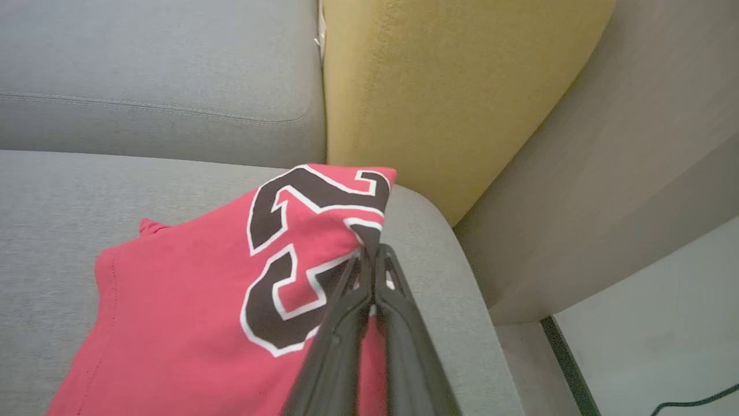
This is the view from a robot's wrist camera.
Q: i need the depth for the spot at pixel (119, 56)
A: Its depth is about 42.0 centimetres.
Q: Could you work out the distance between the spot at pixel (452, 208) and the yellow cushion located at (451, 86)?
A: Best guess: 24.1 centimetres.
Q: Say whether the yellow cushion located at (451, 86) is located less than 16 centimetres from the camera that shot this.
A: no
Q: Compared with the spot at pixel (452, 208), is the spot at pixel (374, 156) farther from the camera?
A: no
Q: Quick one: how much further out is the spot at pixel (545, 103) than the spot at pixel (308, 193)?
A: Depth difference is 25.7 centimetres.
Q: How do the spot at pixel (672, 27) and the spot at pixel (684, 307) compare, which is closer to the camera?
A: The spot at pixel (672, 27), it seems.
